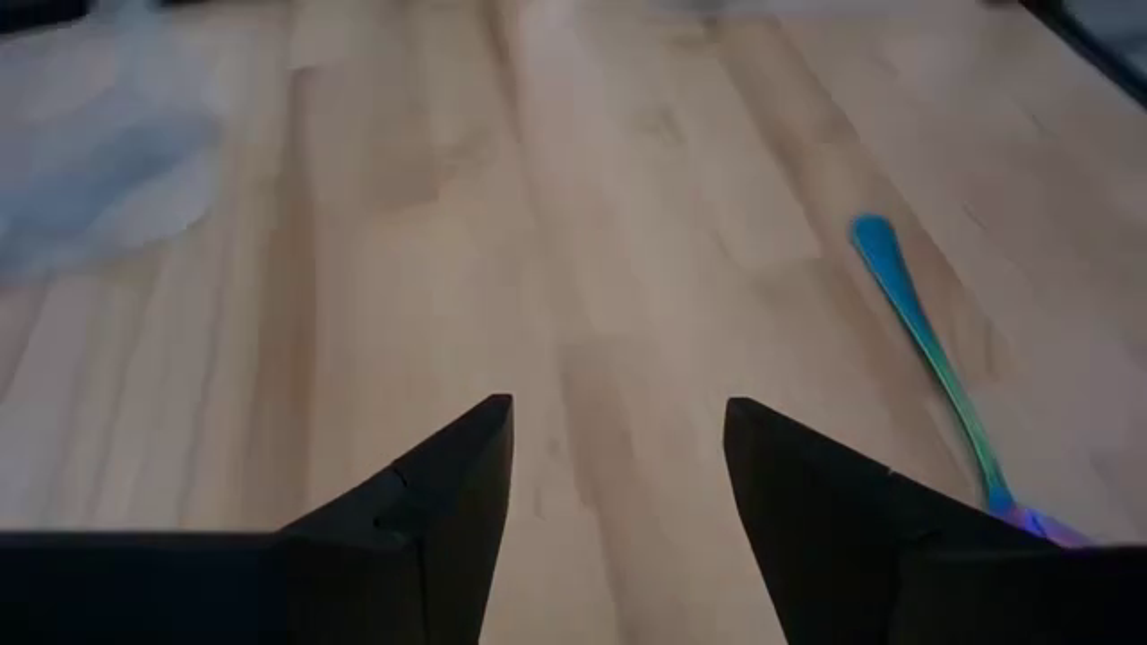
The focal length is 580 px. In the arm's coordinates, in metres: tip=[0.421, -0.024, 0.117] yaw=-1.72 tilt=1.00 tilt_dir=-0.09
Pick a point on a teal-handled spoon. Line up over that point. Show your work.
Teal-handled spoon: at (873, 235)
Going straight down, the gripper lands at: (637, 585)
Offset right in the picture ≈ 0.123 m
Offset up in the picture ≈ 0.152 m
Picture right, in the arm's axes = (cos(yaw), sin(yaw)) = (cos(-1.72), sin(-1.72)) = (-0.149, -0.989)
Picture up, in the arm's axes = (-sin(yaw), cos(yaw)) = (0.989, -0.149)
Move = offset right × picture right + offset up × picture up = 0.123 × (-0.149, -0.989) + 0.152 × (0.989, -0.149) = (0.132, -0.144) m
Goal = tip + move = (0.421, -0.024) + (0.132, -0.144) = (0.553, -0.168) m
Distance to move = √(0.132² + (-0.144)²) = 0.195 m
Already lined up (within 0.02 m)? 0.195 ≥ 0.02, so no
